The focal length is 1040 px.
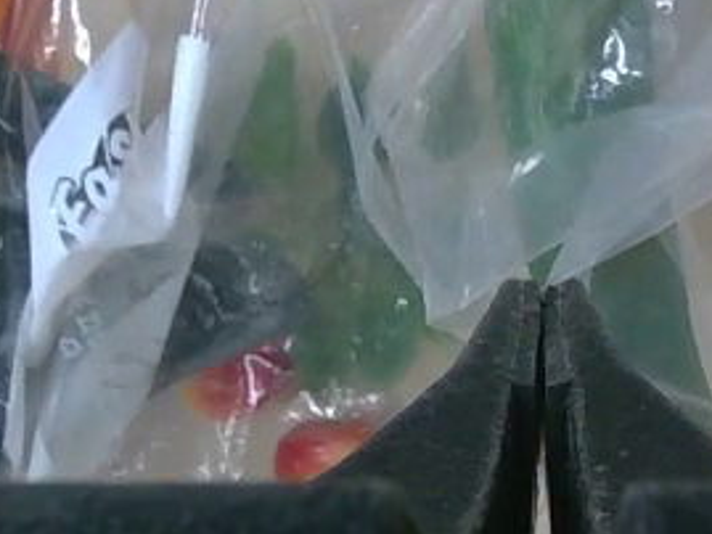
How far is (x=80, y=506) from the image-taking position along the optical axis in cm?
3.7

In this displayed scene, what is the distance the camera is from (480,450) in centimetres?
8.6

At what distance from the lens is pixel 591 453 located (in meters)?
0.08

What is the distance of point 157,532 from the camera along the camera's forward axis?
36mm
